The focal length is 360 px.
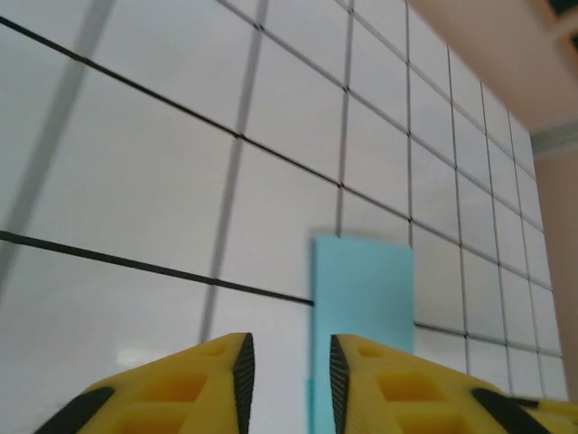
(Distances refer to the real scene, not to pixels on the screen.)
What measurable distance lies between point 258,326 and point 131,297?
0.260ft

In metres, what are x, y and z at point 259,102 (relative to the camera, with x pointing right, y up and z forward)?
(-0.020, 0.085, 0.262)

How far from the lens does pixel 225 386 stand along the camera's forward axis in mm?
66

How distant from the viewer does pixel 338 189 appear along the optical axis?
297 millimetres

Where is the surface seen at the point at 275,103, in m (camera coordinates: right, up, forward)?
(-0.009, 0.088, 0.272)

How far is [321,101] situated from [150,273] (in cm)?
20.4

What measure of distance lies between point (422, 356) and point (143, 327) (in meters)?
0.251

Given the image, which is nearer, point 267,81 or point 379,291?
point 267,81

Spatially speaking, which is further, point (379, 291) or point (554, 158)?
point (554, 158)

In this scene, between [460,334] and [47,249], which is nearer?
[47,249]

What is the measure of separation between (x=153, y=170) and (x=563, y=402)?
271 mm

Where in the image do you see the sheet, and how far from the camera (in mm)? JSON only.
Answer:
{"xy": [361, 289], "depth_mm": 288}

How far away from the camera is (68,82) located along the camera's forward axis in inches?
7.18

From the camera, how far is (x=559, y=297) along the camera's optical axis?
58.2 cm

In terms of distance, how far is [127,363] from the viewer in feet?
0.567

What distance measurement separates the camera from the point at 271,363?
22.3 centimetres

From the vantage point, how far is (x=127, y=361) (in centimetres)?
17.3

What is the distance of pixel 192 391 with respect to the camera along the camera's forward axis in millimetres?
73
